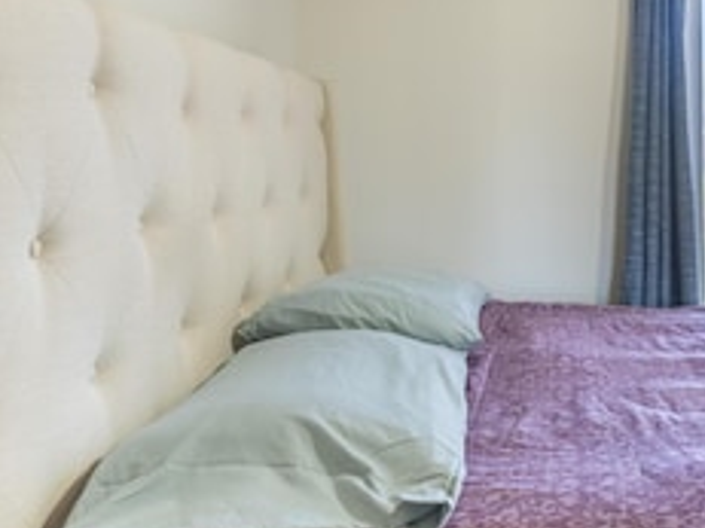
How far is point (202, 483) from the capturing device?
102 cm

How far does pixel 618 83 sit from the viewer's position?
271 cm

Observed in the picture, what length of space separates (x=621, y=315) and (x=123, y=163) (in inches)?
57.3

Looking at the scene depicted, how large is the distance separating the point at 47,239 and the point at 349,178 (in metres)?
1.92

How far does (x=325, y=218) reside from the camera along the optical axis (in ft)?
7.79

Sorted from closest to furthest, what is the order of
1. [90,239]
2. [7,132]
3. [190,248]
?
1. [7,132]
2. [90,239]
3. [190,248]

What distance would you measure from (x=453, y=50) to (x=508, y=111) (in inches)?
11.0

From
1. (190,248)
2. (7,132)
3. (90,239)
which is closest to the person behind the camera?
(7,132)

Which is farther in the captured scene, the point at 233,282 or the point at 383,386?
the point at 233,282

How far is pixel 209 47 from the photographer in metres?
1.59

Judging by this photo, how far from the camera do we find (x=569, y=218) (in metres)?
2.79

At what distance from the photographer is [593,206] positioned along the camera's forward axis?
277 centimetres

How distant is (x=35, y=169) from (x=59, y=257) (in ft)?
0.39

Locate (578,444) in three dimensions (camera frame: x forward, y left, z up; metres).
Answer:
(1.23, -0.34, -0.26)

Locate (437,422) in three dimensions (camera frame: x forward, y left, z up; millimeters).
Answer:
(1138, -123, -205)

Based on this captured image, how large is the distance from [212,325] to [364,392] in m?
0.45

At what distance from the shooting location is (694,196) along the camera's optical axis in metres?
2.60

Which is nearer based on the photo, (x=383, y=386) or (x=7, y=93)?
(x=7, y=93)

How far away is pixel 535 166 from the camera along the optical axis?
279 cm

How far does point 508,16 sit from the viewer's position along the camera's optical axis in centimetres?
275

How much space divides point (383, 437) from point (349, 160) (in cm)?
194

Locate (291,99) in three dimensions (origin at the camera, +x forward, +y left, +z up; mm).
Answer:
(2081, 130, 404)
